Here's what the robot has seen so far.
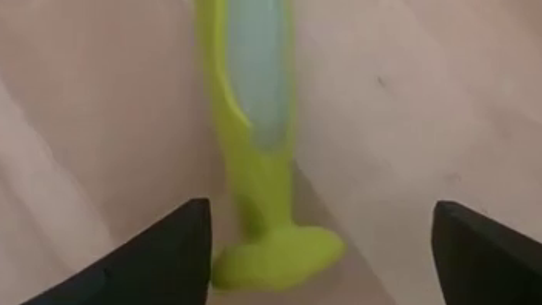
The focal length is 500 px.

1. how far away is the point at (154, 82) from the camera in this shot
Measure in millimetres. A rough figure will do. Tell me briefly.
That's 127 millimetres.
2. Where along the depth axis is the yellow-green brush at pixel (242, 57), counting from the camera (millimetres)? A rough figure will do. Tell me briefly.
110 millimetres, roughly.
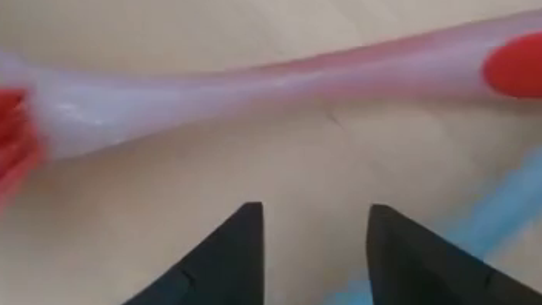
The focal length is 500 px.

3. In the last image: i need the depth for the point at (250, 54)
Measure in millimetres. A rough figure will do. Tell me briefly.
Looks like 149 millimetres.
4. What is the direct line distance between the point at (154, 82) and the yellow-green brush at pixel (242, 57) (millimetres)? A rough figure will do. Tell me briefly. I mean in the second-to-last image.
It comes to 29 millimetres.
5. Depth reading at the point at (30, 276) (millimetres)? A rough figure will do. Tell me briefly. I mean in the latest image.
158 millimetres or so.
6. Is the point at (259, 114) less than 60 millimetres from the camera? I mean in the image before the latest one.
No
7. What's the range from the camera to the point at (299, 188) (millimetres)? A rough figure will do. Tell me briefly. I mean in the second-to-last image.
Approximately 128 millimetres.
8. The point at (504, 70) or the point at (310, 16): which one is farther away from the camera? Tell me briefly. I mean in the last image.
I'd go with the point at (310, 16).
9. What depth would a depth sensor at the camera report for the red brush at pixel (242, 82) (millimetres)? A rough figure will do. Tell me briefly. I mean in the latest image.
Roughly 139 millimetres from the viewpoint.
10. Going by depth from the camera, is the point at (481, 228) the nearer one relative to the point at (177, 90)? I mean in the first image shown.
Yes
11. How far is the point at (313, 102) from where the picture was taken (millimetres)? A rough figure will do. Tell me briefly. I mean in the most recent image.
It's 140 millimetres away.
